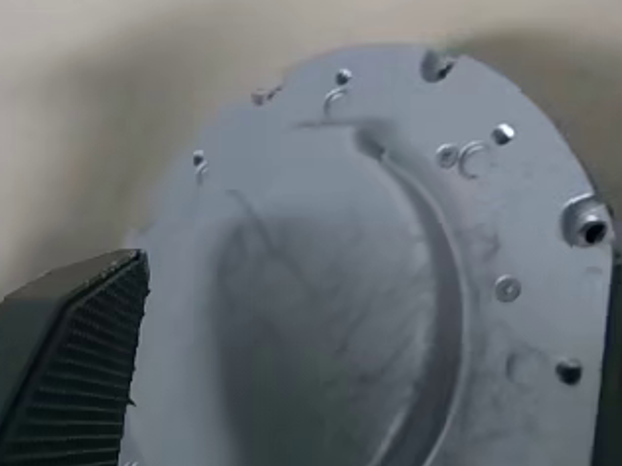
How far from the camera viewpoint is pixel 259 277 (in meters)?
0.11

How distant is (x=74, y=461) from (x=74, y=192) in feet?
0.46

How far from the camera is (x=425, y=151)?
0.337 feet

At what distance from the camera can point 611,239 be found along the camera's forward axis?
88 mm

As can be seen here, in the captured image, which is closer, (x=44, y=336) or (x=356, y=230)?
(x=44, y=336)

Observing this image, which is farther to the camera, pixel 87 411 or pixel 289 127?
pixel 289 127

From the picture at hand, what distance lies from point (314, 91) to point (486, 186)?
3.4cm

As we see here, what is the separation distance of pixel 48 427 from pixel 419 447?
41mm

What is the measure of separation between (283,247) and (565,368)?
41 mm

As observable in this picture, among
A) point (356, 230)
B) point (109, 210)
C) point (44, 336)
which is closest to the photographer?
point (44, 336)

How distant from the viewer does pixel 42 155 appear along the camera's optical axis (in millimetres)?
220

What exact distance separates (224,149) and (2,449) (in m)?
0.07

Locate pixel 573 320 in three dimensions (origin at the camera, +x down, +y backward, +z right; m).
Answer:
(0.010, -0.086, 0.029)

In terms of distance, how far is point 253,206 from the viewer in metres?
0.11

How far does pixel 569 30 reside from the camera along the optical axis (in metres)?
0.13

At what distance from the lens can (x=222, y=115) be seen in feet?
0.42

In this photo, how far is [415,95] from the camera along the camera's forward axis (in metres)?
0.11

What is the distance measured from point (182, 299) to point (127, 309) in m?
0.03

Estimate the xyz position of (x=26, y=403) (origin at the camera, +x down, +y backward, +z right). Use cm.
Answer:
(1.4, -6.5, -2.4)

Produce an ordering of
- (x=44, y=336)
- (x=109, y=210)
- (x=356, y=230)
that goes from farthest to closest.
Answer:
1. (x=109, y=210)
2. (x=356, y=230)
3. (x=44, y=336)

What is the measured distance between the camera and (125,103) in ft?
0.67

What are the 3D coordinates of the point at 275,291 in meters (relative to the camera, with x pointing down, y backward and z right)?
(0.008, -0.108, -0.005)

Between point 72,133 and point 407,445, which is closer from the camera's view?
point 407,445
